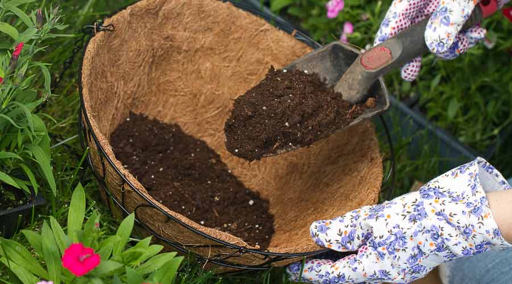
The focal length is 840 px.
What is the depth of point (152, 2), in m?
1.123
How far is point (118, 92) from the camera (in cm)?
112.1
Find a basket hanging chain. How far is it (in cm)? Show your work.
Pixel: (80, 46)
Edges: (52, 92), (102, 20)
Apparent size = √((102 - 52)² + (92 - 20)²) = 88 px
True size ≈ 11.1 cm
Depth = focal length · true size / apparent size = 840 · 11.1 / 88 = 106.0 cm
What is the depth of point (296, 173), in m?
1.180
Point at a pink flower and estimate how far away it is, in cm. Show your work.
Pixel: (79, 259)
Edges: (62, 257), (99, 262)
Apparent size = √((99 - 62)² + (262 - 257)²) = 37 px
True size ≈ 3.4 cm
Depth = focal length · true size / apparent size = 840 · 3.4 / 37 = 77.2 cm
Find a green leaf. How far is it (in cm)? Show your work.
Pixel: (76, 212)
Edges: (73, 241), (80, 184)
Apparent size = √((80 - 73)² + (241 - 184)²) = 57 px
True size ≈ 6.0 cm
Depth = focal length · true size / apparent size = 840 · 6.0 / 57 = 88.4 cm
